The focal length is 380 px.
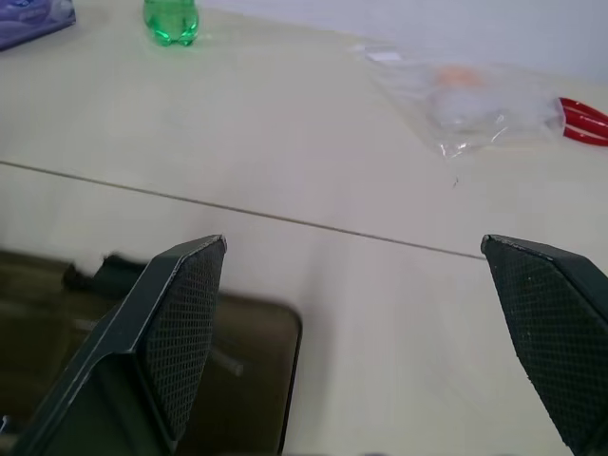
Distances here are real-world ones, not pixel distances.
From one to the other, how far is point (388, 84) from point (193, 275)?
41.3cm

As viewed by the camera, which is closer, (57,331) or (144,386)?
(144,386)

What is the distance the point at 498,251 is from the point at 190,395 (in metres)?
0.081

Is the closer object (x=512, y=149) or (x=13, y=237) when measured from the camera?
(x=13, y=237)

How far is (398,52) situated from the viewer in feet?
1.663

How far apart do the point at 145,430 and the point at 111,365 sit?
0.015m

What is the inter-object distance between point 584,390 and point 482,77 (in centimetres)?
49.8

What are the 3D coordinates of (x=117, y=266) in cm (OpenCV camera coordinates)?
(-9.9, 2.2, 20.3)

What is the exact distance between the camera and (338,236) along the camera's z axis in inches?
9.96

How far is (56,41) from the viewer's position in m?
0.405

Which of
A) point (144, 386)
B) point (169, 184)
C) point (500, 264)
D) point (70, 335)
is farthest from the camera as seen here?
point (169, 184)

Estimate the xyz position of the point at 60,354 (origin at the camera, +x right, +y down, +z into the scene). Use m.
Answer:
(-0.110, 0.059, 0.171)

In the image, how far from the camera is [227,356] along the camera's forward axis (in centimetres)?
18.2

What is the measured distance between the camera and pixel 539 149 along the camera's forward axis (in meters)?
0.381

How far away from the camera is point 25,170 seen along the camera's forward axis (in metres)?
0.251

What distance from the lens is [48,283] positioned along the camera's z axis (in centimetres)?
19.1

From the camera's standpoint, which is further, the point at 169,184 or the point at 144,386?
the point at 169,184

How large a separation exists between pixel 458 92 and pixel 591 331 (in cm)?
41.0

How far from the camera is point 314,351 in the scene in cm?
19.1

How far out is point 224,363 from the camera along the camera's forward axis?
0.180m

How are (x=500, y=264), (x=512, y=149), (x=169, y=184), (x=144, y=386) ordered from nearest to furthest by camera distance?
(x=144, y=386) < (x=500, y=264) < (x=169, y=184) < (x=512, y=149)

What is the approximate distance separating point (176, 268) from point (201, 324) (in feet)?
0.051

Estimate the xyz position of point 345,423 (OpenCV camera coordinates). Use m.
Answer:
(0.021, 0.090, 0.170)
